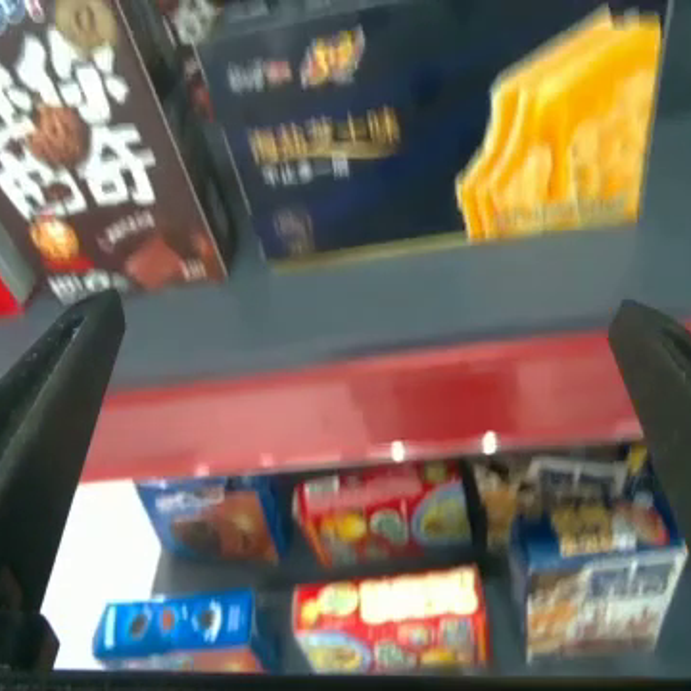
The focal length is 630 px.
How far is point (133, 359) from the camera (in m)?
0.26
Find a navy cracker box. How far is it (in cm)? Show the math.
Pixel: (417, 121)
Edge pixels: (225, 129), (647, 129)
Span in the image = 647 - 225 = 422 px
Real span ≈ 15.7 cm
Distance from the camera = focal length · real span / span in the image = 630 · 15.7 / 422 = 23.4 cm
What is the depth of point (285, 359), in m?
0.24
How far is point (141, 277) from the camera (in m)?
0.28
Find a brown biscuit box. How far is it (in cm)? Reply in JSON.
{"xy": [23, 75], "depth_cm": 22.2}
